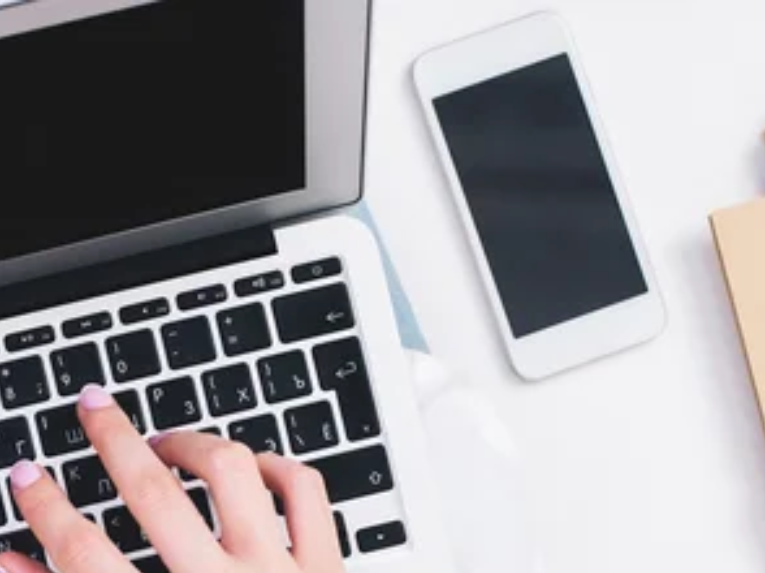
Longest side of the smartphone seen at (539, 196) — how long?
about 132 mm
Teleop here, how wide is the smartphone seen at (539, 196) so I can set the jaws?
about 61 mm
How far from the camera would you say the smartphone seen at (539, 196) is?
about 808 mm
